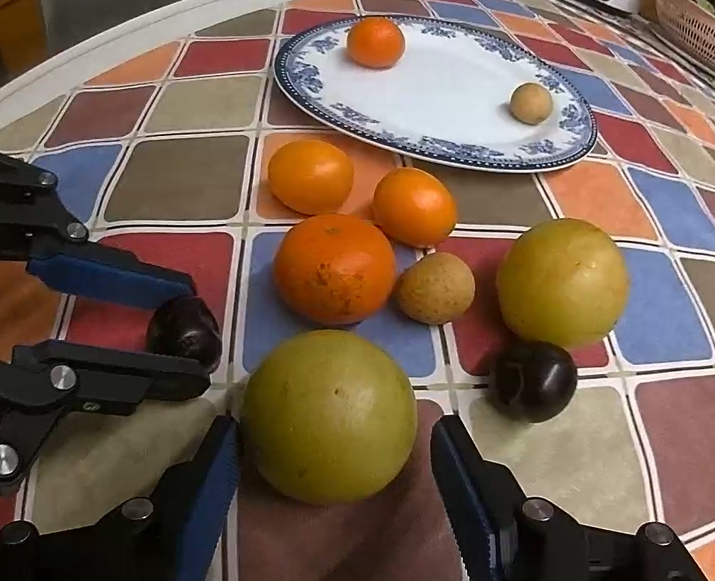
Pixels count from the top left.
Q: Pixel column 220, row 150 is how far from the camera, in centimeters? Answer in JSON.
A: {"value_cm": 21.9}
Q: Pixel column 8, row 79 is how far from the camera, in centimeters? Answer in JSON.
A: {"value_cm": 66.9}
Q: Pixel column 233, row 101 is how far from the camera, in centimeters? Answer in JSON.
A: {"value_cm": 25.1}
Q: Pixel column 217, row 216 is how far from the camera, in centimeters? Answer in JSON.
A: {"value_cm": 19.0}
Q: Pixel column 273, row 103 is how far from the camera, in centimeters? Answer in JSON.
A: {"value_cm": 24.9}
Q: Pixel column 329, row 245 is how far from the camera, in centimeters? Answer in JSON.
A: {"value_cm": 13.9}
